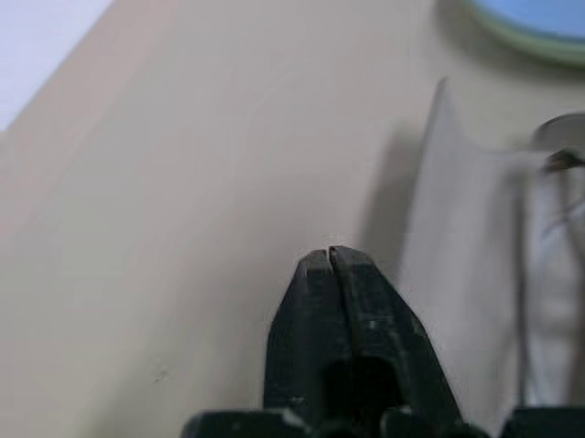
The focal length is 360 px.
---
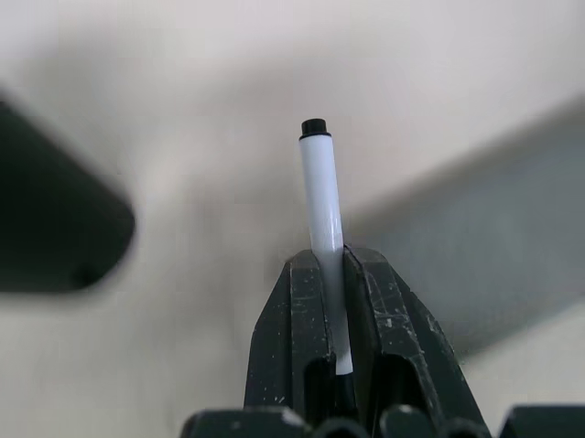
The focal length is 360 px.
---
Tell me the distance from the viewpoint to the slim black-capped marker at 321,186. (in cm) 9.2
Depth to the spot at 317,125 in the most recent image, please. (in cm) 9.4
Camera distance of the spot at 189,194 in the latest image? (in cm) 17.1
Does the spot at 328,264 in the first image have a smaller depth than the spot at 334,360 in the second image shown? No.
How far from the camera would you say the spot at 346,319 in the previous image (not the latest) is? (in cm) 6.6
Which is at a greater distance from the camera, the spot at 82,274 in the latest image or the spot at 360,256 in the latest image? spot at 82,274 in the latest image
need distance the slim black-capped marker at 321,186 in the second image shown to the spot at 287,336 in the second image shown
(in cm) 4.2
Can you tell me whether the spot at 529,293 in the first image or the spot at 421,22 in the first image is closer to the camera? spot at 529,293 in the first image
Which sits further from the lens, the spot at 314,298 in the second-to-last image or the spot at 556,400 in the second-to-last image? spot at 556,400 in the second-to-last image
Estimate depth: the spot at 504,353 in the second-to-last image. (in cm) 13.1
